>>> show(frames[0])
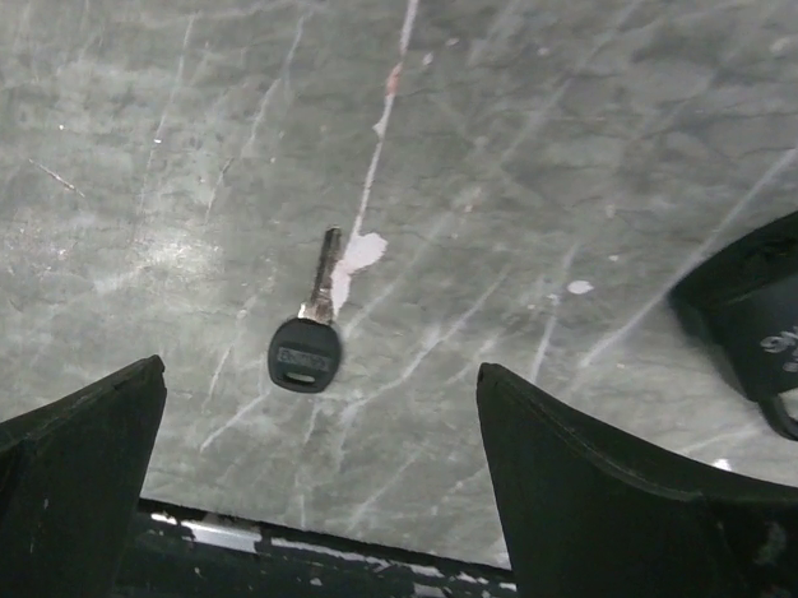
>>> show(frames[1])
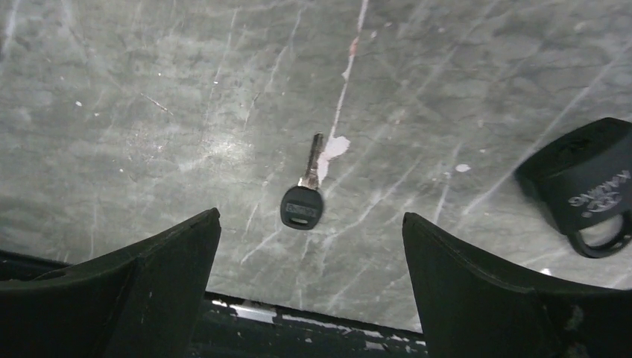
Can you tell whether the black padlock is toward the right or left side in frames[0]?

right

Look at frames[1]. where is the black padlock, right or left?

right

